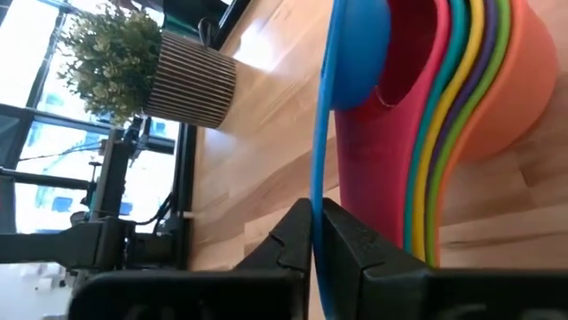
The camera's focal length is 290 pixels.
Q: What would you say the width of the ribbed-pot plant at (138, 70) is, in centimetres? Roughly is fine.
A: approximately 14 centimetres
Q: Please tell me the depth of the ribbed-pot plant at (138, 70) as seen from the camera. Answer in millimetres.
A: approximately 384 millimetres
